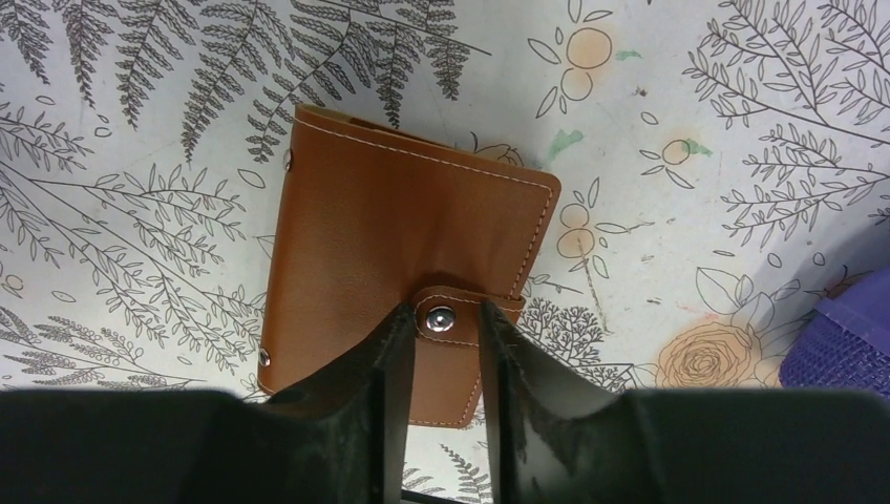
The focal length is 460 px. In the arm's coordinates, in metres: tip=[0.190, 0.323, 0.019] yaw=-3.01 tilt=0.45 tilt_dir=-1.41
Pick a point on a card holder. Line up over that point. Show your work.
Card holder: at (416, 219)
Where the gripper would land: (446, 312)
Offset right in the image ≈ -0.009 m
Offset up in the image ≈ 0.033 m
Image right, in the arm's axes = (cos(yaw), sin(yaw)) = (cos(-3.01), sin(-3.01)) = (-0.991, -0.131)
Image up, in the arm's axes = (-sin(yaw), cos(yaw)) = (0.131, -0.991)
Move = offset right * image right + offset up * image up = -0.009 * (-0.991, -0.131) + 0.033 * (0.131, -0.991) = (0.013, -0.032) m
Target = tip + move = (0.190, 0.323) + (0.013, -0.032) = (0.203, 0.291) m
Distance to move = sqrt(0.013^2 + (-0.032)^2) = 0.035 m
Lined up before moving (within 0.02 m)? 0.035 >= 0.02, so no
